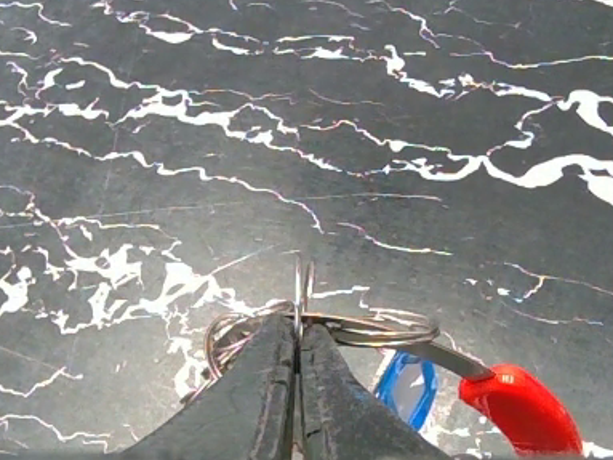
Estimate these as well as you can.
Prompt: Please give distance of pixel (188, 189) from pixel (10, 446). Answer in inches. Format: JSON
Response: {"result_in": 5.6}

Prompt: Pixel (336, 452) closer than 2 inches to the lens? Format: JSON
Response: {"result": false}

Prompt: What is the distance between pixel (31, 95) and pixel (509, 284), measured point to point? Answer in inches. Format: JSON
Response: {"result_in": 11.7}

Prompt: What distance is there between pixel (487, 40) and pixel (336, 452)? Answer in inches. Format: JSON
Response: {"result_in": 12.9}

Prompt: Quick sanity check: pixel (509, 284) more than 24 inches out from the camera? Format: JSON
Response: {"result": false}

